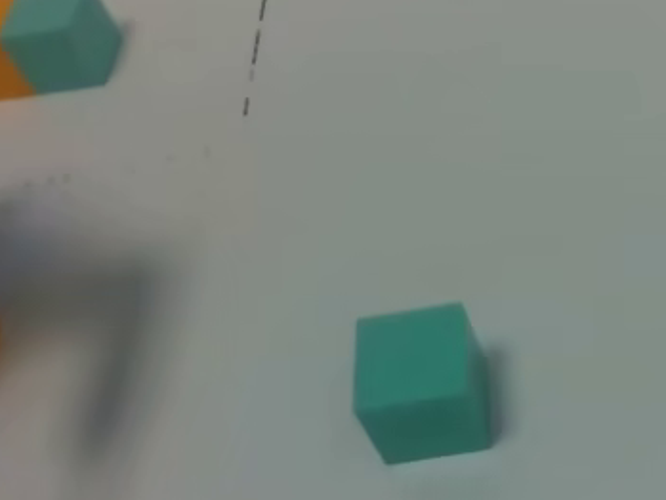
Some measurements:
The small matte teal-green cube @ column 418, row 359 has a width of 5.1 centimetres.
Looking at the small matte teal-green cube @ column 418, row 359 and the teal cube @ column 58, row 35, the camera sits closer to the small matte teal-green cube.
